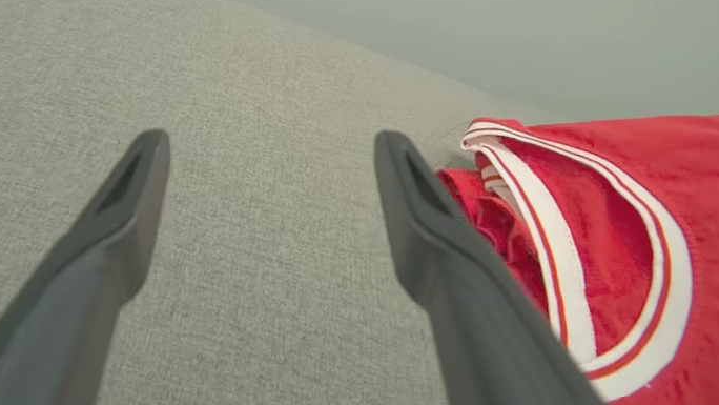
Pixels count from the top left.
Between the point at 510,154 and the point at 107,222, which is nearer the lens? -> point at 107,222
What's the distance from my viewpoint to the point at 334,239? (Unit: m) -> 0.250
What's the distance from my viewpoint to the point at 245,241? (Unit: m) -> 0.224
